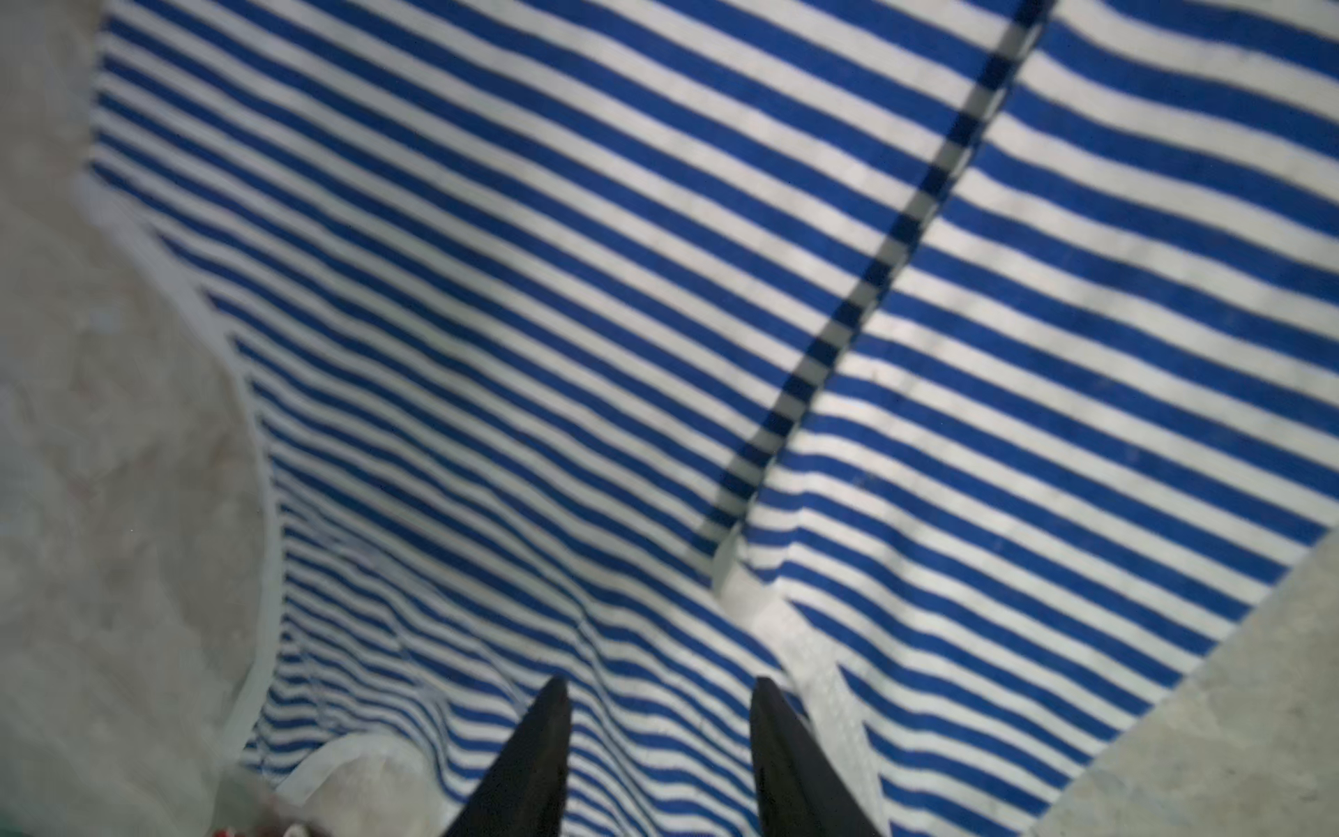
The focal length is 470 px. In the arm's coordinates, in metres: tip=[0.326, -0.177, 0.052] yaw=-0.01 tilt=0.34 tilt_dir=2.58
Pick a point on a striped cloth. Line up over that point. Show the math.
Striped cloth: at (537, 236)
Going straight down, the gripper lands at: (700, 573)
Error right in the image ≈ -0.043 m
Error up in the image ≈ 0.085 m
Image right, in the arm's axes = (cos(yaw), sin(yaw)) = (cos(-0.01), sin(-0.01)) = (1.000, -0.010)
Image up, in the arm's axes = (-sin(yaw), cos(yaw)) = (0.010, 1.000)
Move = error right * image right + error up * image up = -0.043 * (1.000, -0.010) + 0.085 * (0.010, 1.000) = (-0.042, 0.085) m
Target = tip + move = (0.326, -0.177) + (-0.042, 0.085) = (0.284, -0.092) m
Distance to move = sqrt((-0.042)^2 + 0.085^2) = 0.095 m
Lined up already (within 0.02 m)? 0.095 >= 0.02, so no
